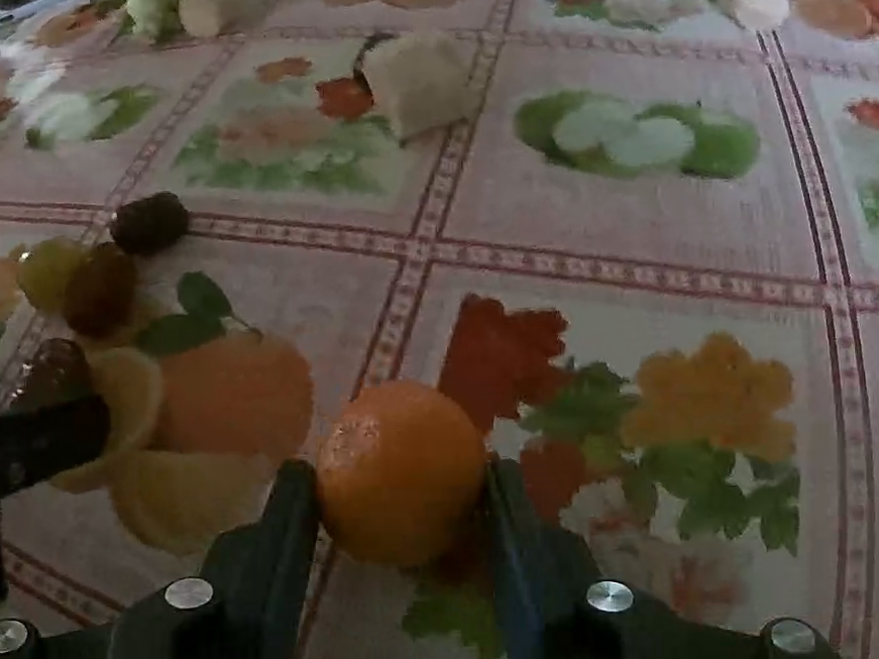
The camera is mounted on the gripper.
Which thirds line could the green grape located at column 45, row 270 reach without crossing the centre of the frame: left or right? Return JSON. -> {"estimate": "left"}
Which is horizontally closer to the image's left edge, the orange located at column 405, row 457 or the green grape located at column 45, row 270? Return JSON. -> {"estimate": "the green grape"}
In standard image coordinates, where y grows downward, which of the green grape located at column 45, row 270 or the orange located at column 405, row 457 has the smaller y value? Return JSON. -> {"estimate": "the green grape"}
Should a rope on the flower-and-fruit patterned cloth located at column 780, row 307 be pulled leftwards to centre it in the frame? Return JSON. -> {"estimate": "yes"}
